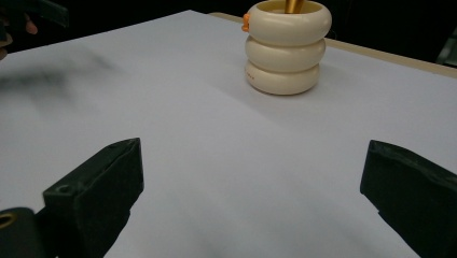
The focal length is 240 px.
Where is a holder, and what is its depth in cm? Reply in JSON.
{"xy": [287, 46], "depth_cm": 26.5}
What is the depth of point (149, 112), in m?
0.295
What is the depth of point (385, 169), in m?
0.077
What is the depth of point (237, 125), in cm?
26.6
